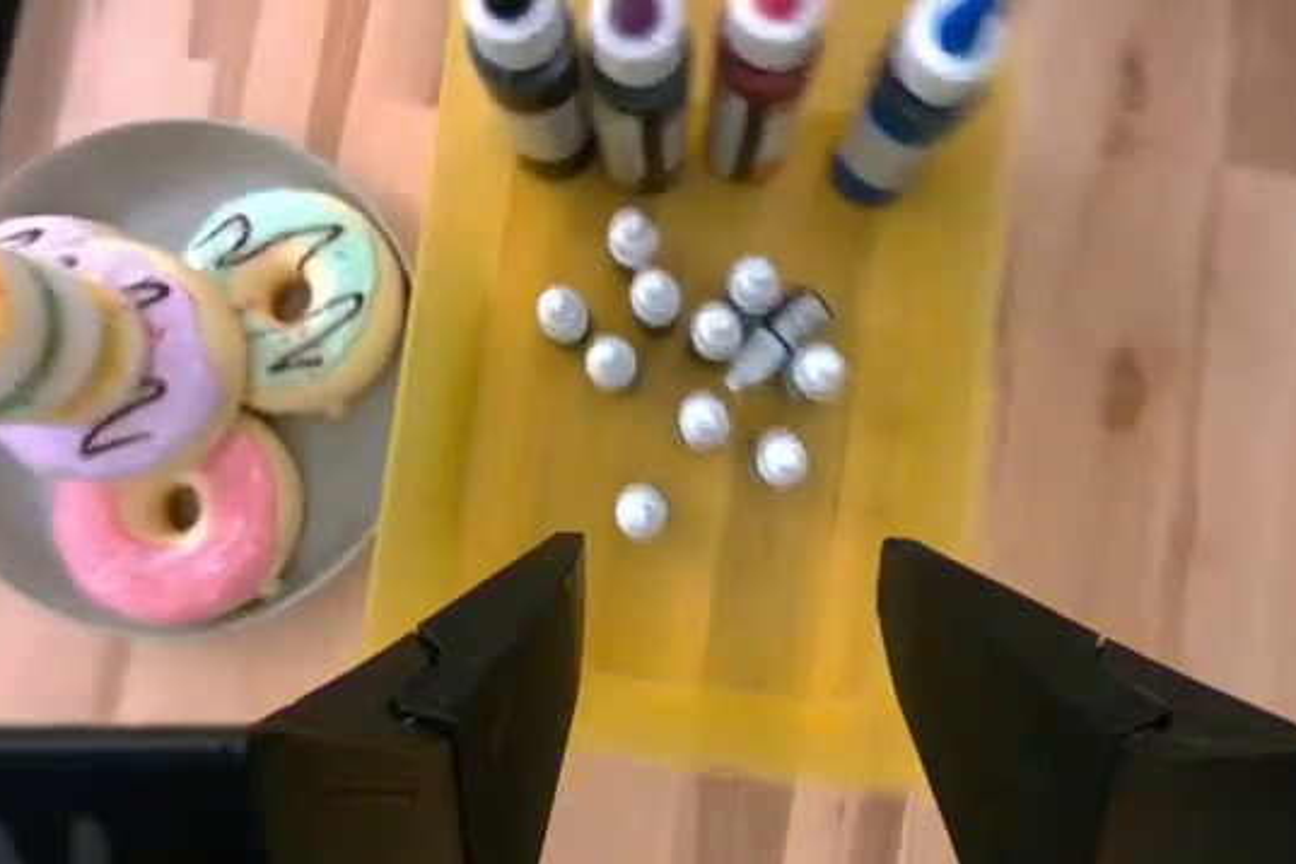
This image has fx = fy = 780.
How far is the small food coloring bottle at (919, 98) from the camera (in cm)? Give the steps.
Actual size ≈ 2.8 cm
Edges: (877, 76), (958, 119)
Size in the image = √((958 - 877)² + (119 - 76)²) = 92 px
Distance = focal length × actual size / size in the image = 780 × 2.8 / 92 = 23.7 cm
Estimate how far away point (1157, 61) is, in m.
0.321
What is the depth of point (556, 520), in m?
0.306
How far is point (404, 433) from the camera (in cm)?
24.9
